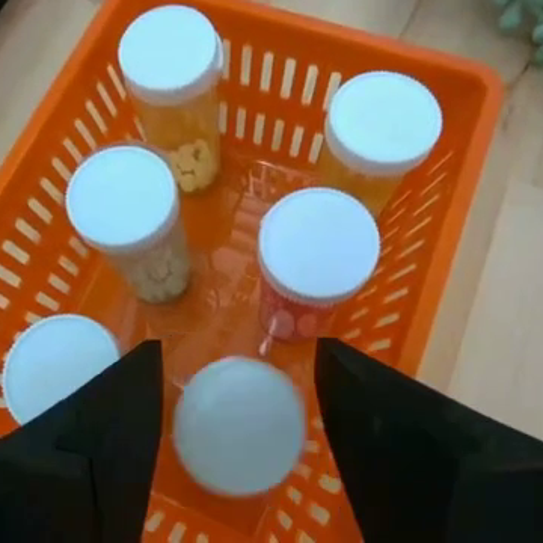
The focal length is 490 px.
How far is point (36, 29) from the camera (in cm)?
21.3
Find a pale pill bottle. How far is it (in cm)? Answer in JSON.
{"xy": [171, 46], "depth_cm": 12.5}
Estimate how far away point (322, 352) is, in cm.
10.2
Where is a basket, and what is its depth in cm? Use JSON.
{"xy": [20, 273], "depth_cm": 14.2}
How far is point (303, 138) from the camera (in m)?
0.163
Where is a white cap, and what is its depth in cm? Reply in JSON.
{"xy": [385, 121], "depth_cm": 11.4}
